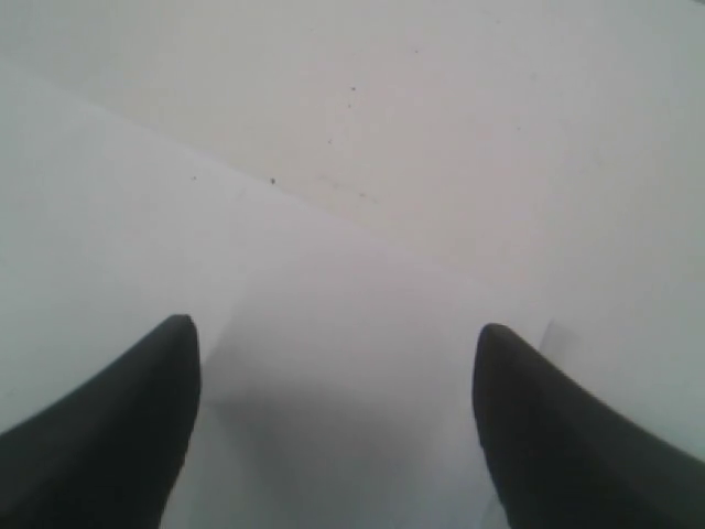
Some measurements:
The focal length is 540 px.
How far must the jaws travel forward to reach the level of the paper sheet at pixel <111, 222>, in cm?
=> Roughly 4.8 centimeters ahead of the tips.
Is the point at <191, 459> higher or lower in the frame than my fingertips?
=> The point at <191, 459> is lower in the frame.
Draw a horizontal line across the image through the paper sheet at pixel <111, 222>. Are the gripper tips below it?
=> Yes.
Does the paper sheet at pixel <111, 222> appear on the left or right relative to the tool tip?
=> Left, judging by the image.
